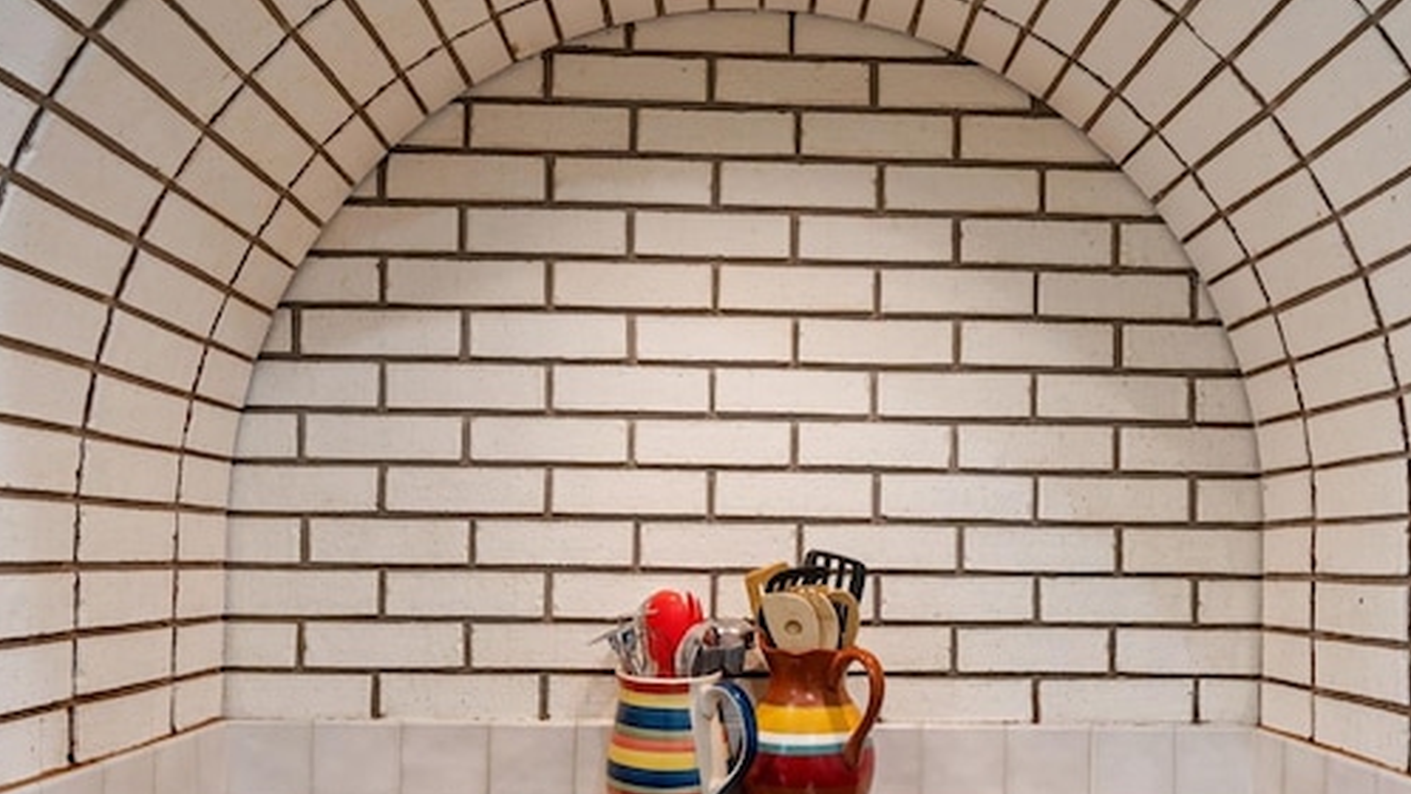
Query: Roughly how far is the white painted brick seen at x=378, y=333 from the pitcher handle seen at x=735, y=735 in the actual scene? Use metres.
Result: 0.684 metres
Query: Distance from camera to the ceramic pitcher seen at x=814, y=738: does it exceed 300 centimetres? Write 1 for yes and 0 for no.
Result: 0
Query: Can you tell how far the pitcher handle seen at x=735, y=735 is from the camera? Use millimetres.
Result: 1578 millimetres
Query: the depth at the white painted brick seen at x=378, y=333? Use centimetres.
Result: 174.1 centimetres
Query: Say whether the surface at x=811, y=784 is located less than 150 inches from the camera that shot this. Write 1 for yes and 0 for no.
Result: 1
